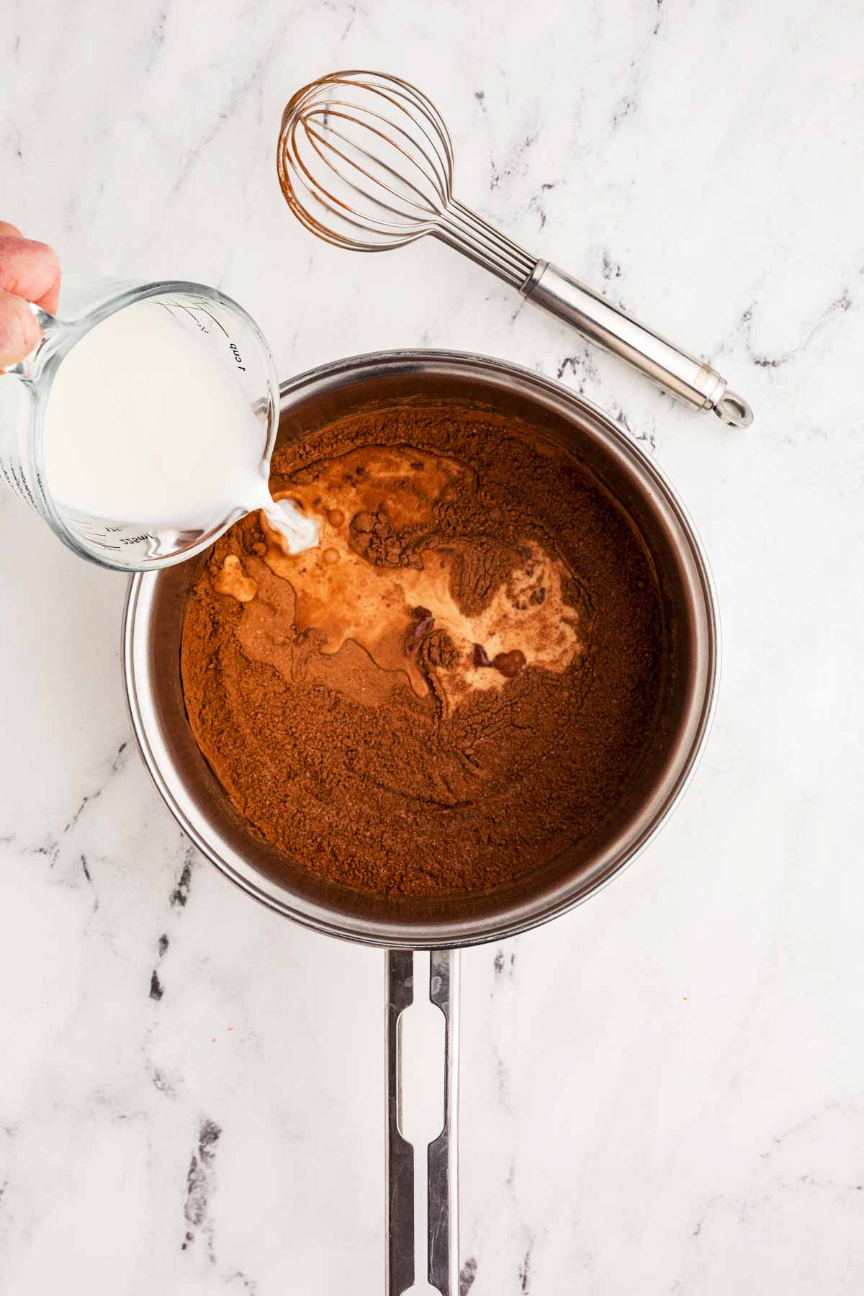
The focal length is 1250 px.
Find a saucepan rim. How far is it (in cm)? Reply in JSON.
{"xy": [407, 929], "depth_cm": 43.0}
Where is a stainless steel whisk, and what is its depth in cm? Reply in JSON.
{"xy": [410, 196], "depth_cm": 48.3}
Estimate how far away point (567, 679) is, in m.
0.469
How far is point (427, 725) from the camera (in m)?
0.469
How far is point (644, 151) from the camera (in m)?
0.474
